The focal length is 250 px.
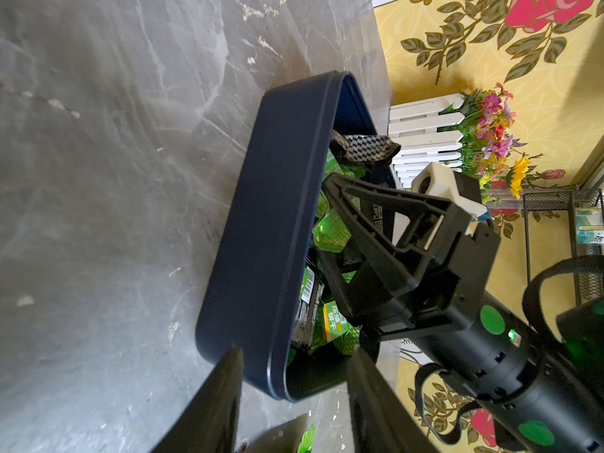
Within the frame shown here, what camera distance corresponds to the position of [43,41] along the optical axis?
81 millimetres

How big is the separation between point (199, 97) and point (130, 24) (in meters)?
0.039

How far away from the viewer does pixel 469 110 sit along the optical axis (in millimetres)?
425

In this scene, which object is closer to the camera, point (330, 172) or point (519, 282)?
point (330, 172)

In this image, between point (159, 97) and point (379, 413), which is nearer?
point (379, 413)

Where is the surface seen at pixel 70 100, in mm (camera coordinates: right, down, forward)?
(-86, -44, 88)

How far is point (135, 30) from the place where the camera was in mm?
105

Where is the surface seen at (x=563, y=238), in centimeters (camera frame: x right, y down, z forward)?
(68.2, 2.9, 69.4)

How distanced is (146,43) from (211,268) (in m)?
0.110

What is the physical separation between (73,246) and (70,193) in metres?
0.019

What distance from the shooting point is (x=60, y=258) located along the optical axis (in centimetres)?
8.9

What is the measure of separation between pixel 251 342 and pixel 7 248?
0.097m

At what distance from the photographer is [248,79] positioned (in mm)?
165

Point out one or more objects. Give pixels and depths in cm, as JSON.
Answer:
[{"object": "crumpled green packet", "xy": [333, 231], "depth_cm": 21.8}, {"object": "chequered black packet", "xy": [365, 148], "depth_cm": 20.5}]

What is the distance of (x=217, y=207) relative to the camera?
0.150 m

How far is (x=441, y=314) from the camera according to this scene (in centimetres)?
14.3

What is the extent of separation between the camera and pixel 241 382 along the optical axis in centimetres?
9.8
